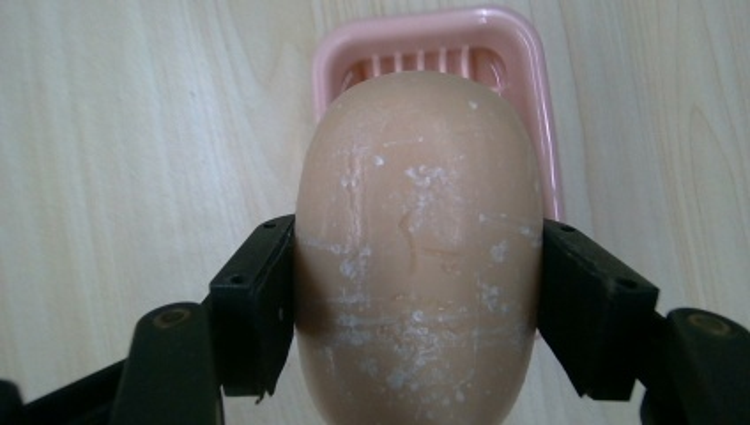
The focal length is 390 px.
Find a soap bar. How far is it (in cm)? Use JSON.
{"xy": [418, 231], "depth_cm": 6.8}
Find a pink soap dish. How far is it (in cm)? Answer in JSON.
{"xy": [478, 43], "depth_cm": 14.1}
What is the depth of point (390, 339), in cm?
6.8
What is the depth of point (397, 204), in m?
0.069
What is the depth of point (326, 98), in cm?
13.8
